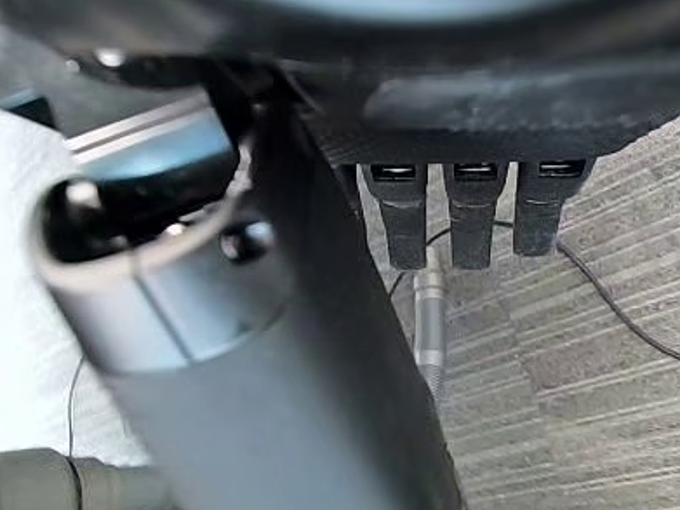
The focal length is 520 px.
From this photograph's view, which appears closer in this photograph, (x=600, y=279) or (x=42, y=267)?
(x=42, y=267)

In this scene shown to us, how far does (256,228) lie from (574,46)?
3.3 cm

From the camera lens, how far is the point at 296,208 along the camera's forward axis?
56mm

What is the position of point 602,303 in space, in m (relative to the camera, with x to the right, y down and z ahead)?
(0.312, 0.056, 0.591)

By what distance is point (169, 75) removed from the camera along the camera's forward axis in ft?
0.182

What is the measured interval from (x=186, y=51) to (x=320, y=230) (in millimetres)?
20

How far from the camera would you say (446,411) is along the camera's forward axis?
71.6 cm

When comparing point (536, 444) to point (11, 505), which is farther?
point (536, 444)

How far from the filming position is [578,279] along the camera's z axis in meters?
0.613

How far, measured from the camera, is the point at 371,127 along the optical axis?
0.078m

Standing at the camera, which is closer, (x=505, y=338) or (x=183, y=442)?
(x=183, y=442)

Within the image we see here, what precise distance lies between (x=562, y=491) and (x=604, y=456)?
0.071m

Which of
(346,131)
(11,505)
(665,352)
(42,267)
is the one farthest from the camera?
(665,352)

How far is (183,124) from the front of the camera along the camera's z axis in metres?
0.056

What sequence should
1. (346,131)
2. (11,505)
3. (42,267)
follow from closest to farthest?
(42,267) → (346,131) → (11,505)

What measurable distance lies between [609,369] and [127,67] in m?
0.637

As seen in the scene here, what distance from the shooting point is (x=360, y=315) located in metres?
0.061

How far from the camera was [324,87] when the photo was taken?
0.061m

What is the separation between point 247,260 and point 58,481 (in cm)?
38.5

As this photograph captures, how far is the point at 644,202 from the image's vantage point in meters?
0.573

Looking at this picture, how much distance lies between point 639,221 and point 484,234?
0.518m

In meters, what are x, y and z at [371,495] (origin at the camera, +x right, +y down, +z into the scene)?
(0.003, 0.029, 0.062)

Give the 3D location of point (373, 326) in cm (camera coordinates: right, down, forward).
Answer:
(0.4, 0.9, 6.3)
